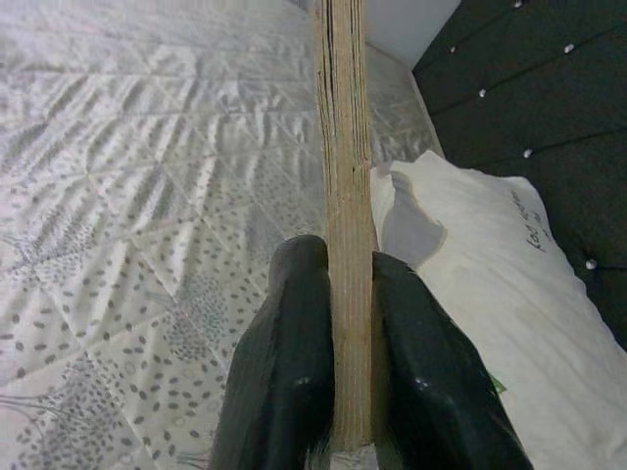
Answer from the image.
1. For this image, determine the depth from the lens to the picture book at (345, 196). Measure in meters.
0.082 m.
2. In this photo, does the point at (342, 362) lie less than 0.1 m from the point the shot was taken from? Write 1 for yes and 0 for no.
1
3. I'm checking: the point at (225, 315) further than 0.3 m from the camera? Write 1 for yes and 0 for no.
1
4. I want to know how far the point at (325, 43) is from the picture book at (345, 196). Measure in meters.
0.037 m.
